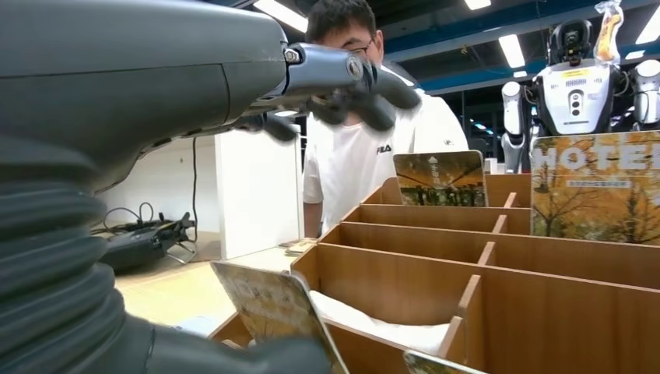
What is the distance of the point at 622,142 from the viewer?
5.92 inches

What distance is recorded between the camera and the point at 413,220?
0.21 meters

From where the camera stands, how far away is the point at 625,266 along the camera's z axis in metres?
0.13

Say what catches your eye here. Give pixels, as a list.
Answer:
- box [405,289]
- yellow-printed key card [272,305]

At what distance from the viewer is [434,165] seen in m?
0.20

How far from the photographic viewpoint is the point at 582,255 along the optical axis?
14.2 centimetres

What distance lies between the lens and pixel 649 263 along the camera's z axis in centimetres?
12.9

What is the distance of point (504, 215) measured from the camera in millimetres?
182
